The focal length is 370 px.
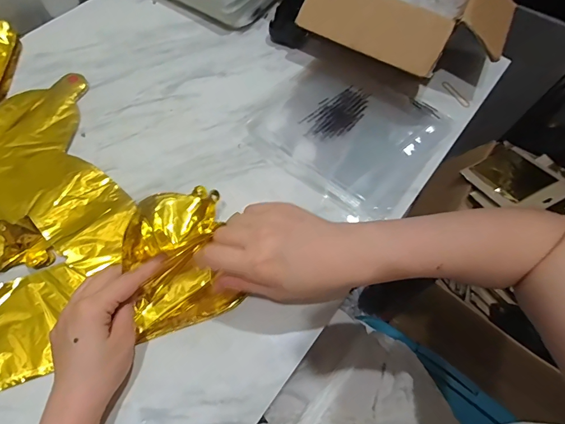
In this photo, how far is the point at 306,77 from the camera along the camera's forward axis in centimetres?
55.3

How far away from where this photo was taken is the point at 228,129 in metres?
0.489

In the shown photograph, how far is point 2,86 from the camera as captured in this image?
0.470 meters

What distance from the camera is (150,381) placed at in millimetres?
334

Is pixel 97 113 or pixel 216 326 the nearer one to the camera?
pixel 216 326

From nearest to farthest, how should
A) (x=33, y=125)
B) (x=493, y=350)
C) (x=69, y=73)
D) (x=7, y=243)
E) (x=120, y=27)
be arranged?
(x=7, y=243) → (x=33, y=125) → (x=69, y=73) → (x=120, y=27) → (x=493, y=350)

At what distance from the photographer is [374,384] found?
0.536m

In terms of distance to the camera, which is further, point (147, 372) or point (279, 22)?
point (279, 22)

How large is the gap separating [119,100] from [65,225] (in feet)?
0.645

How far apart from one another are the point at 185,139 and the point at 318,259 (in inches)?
10.38

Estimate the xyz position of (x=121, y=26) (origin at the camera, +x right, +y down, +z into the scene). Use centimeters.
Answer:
(-25.5, -29.3, 55.9)

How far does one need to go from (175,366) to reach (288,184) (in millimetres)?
240

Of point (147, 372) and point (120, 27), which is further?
point (120, 27)

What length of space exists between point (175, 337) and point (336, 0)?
467 millimetres

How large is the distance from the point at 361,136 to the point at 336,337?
0.299 meters

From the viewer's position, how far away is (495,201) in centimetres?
84.1

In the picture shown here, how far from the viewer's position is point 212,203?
393mm

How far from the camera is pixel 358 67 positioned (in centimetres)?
56.7

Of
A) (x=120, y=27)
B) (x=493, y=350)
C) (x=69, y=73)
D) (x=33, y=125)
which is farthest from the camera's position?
(x=493, y=350)

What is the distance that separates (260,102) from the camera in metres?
0.516

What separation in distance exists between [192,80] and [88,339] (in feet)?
1.228

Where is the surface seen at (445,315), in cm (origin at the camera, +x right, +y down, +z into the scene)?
(33.1, 21.1, 78.6)

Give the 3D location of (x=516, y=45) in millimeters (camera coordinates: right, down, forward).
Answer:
(554, -397, 934)
